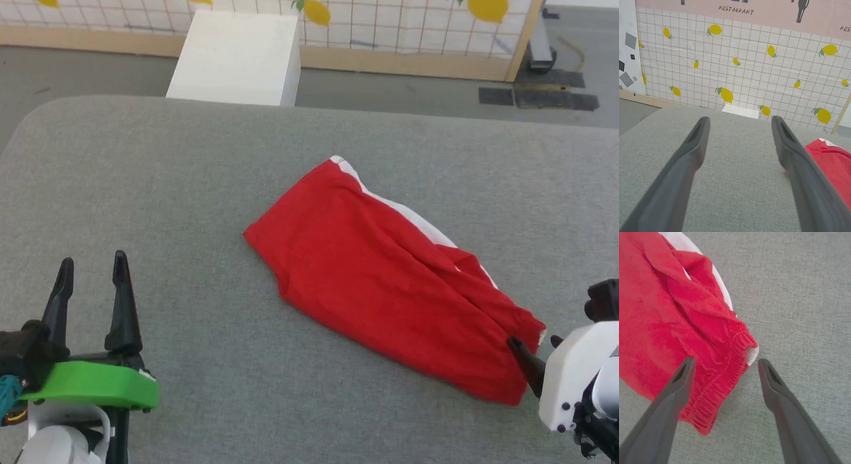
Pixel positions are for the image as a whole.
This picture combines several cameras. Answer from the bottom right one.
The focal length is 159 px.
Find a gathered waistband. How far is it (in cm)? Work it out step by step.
Pixel: (721, 377)
Edge pixels: (693, 425), (748, 333)
Span in pixels = √((748 - 693)² + (425 - 333)²) = 107 px
Real span ≈ 8.3 cm
Distance = focal length × real span / span in pixels = 159 × 8.3 / 107 = 12.3 cm
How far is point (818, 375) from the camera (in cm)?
13.0
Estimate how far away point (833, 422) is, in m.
0.122
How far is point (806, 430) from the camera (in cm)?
6.1
